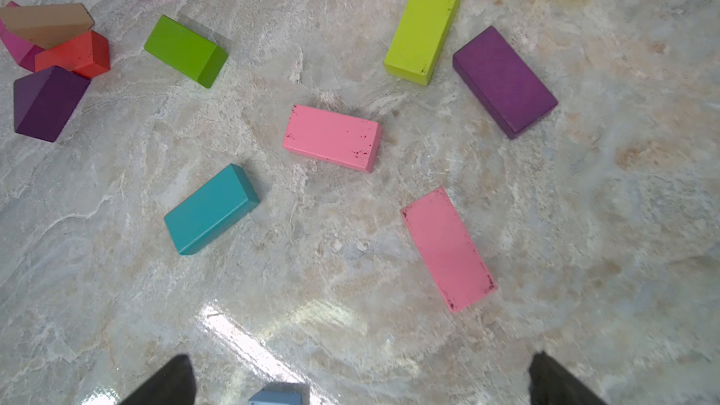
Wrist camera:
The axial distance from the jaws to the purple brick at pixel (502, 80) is 5.6 inches.
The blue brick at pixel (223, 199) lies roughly 6.6 inches from the fingertips.
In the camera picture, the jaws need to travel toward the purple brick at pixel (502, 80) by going up.
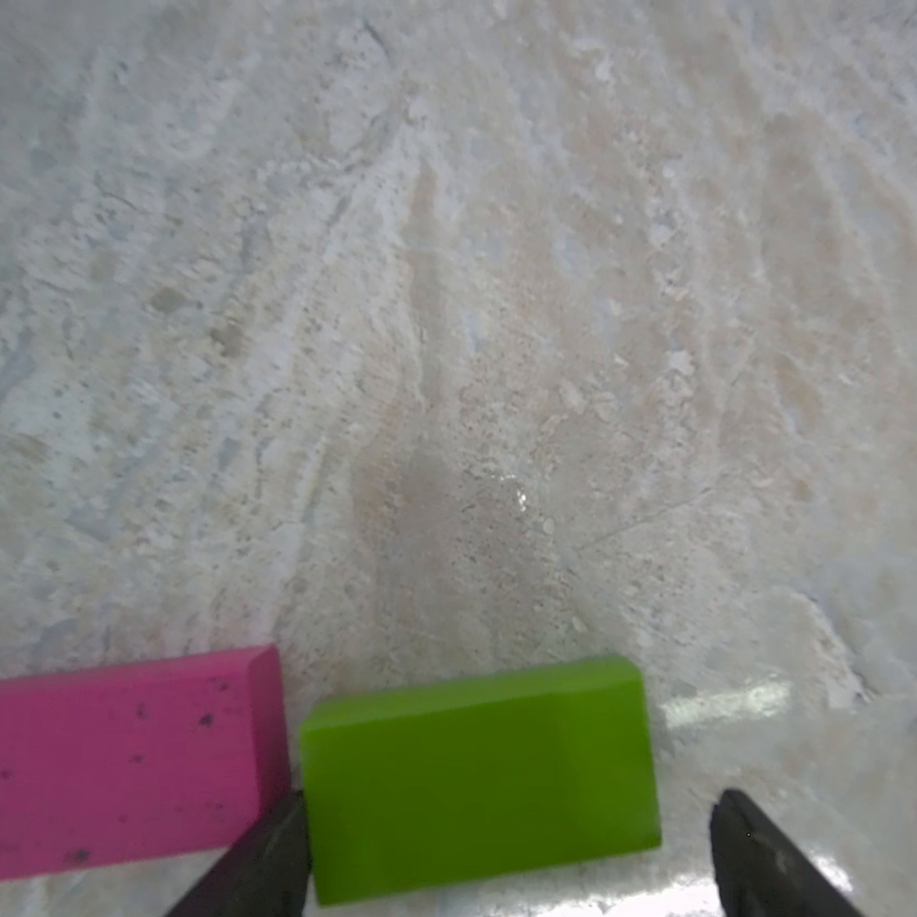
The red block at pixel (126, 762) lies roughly 2.6 inches from the fingertips.
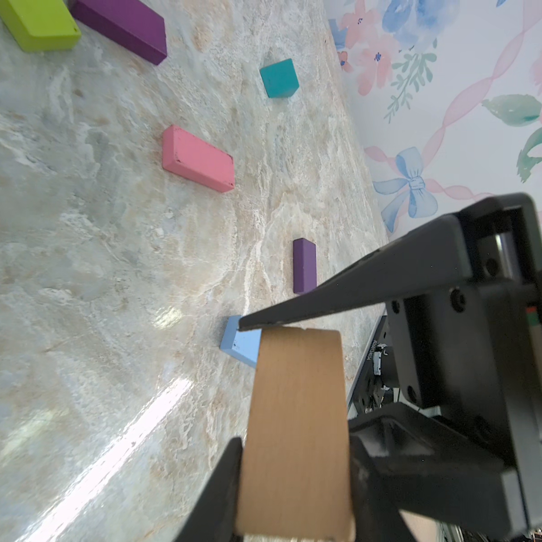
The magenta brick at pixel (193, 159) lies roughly 8.2 inches from the fingertips.
